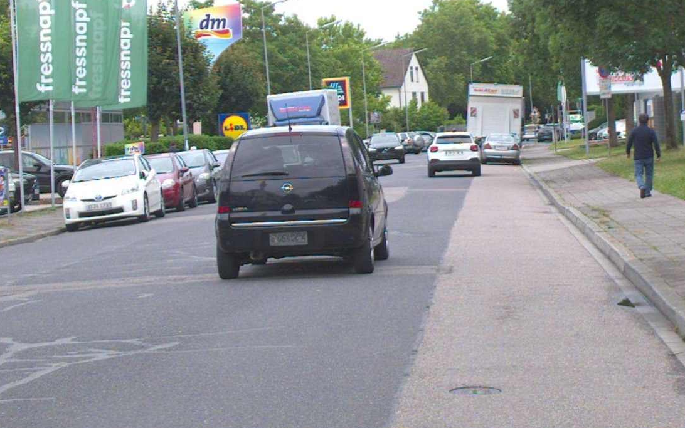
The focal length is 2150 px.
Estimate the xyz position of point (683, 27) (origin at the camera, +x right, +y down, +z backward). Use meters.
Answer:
(9.88, -5.38, -62.11)

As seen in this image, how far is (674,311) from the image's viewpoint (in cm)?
1808

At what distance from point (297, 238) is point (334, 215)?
443 mm

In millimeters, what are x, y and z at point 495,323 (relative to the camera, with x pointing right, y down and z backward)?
(1203, 858, -16949)

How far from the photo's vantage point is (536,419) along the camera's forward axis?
11344 millimetres

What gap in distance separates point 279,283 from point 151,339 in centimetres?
548

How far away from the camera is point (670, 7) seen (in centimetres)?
6183

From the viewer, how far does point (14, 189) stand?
1887 inches

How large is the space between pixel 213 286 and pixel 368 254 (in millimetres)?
1679

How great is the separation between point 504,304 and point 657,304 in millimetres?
1363

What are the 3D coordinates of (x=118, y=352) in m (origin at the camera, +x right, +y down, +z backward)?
(-1.59, 0.98, -15.35)

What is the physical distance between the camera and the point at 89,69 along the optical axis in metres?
54.3

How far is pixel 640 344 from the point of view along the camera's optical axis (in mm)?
15338

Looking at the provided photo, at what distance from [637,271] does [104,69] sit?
3647cm

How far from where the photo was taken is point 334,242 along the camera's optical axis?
21997 mm

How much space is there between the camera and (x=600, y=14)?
202 feet

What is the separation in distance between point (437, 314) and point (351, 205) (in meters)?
4.23

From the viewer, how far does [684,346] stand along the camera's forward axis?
15.3 metres

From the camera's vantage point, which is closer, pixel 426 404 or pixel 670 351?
pixel 426 404
